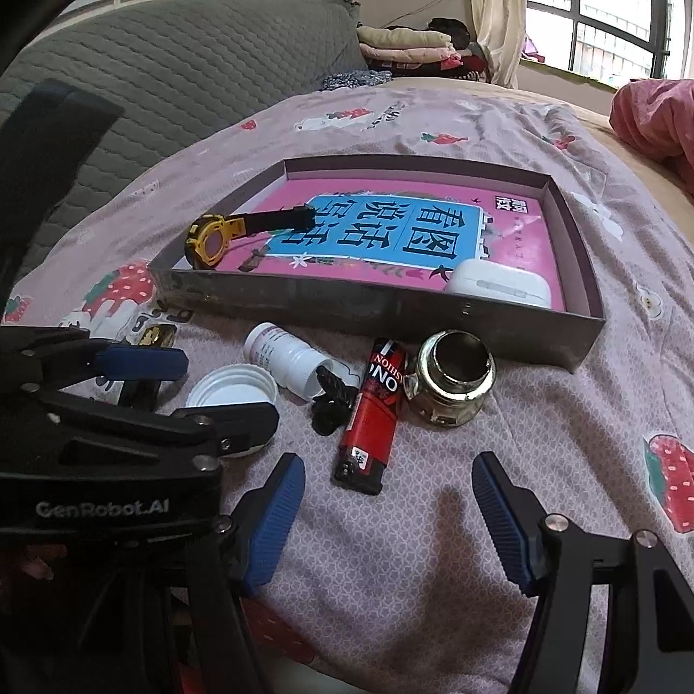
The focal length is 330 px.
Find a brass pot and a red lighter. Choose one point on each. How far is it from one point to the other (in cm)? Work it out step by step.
Brass pot: pixel (453, 377), depth ≈ 13.5 cm
Red lighter: pixel (376, 414), depth ≈ 14.7 cm
Gap in the image plane ≈ 3.7 cm
Depth gap = 14.7 − 13.5 = 1.2 cm
Total distance = √(gap in the image plane² + depth gap²) = √(3.7² + 1.2²) = 3.9 cm
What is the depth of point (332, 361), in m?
0.166
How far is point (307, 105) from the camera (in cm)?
59.8
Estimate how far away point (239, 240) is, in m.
0.249
